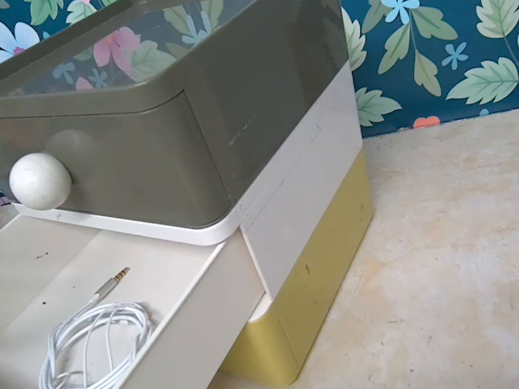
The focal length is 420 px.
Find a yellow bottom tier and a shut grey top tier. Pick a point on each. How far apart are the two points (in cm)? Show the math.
Yellow bottom tier: at (317, 276), depth ≈ 31.6 cm
Shut grey top tier: at (116, 146), depth ≈ 19.7 cm
Offset in the image plane ≈ 12.2 cm
Depth offset = 31.6 - 19.7 = 11.9 cm
Distance = √(offset in the image plane² + depth offset²) = √(12.2² + 11.9²) = 17.0 cm
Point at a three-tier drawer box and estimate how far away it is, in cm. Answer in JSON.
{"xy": [285, 102], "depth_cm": 25.0}
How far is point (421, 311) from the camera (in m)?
0.321
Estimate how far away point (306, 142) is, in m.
0.279
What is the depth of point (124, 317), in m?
0.263
